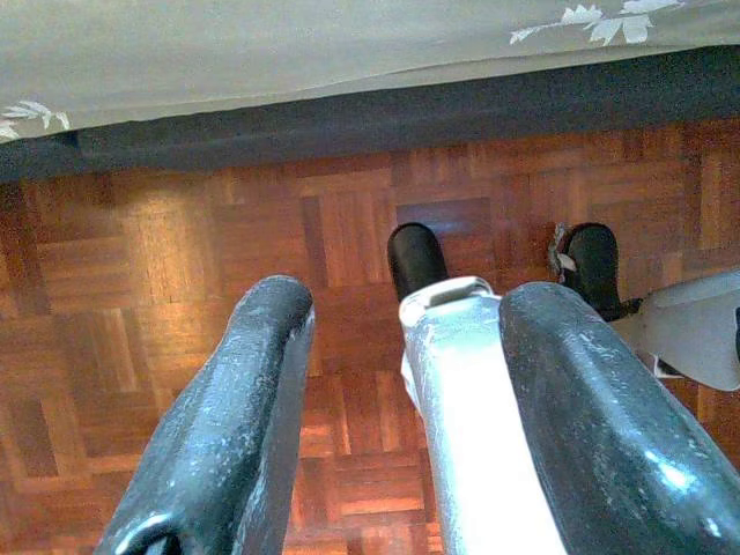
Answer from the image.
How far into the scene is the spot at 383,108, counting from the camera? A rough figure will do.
37 cm.
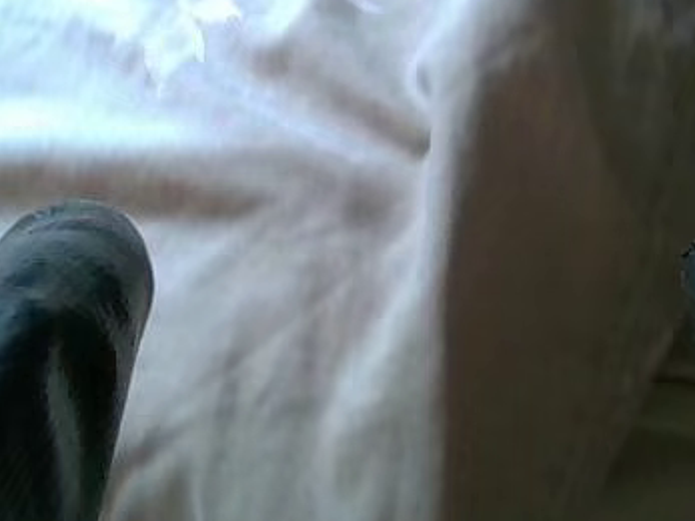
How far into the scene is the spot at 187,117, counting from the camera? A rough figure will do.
19 cm.
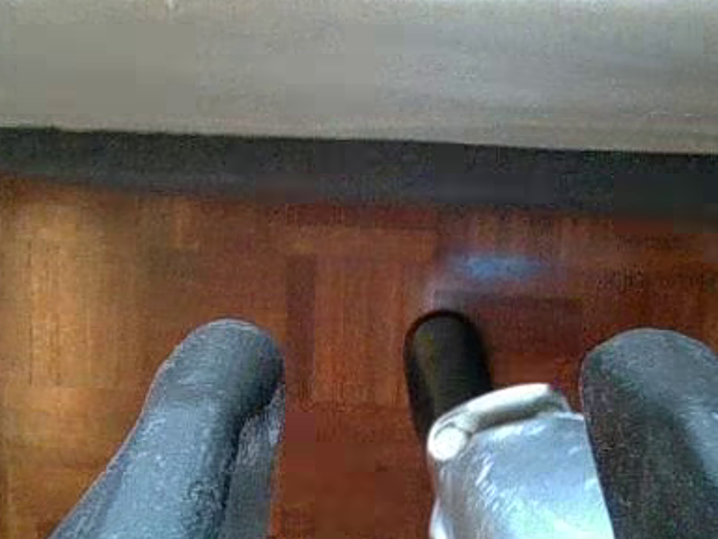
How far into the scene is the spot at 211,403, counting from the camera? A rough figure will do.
8 cm.
